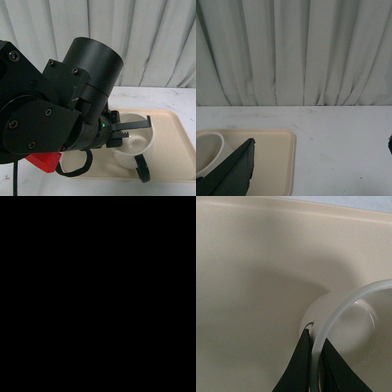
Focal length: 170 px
To grasp the plate near (x=272, y=158), the jaws have to slide left.
Measured along the approach axis, the fingertips are short of the plate near (x=272, y=158) by 20.6 cm.
For the jaws to point directly at the plate near (x=272, y=158), the camera frame direction is down.
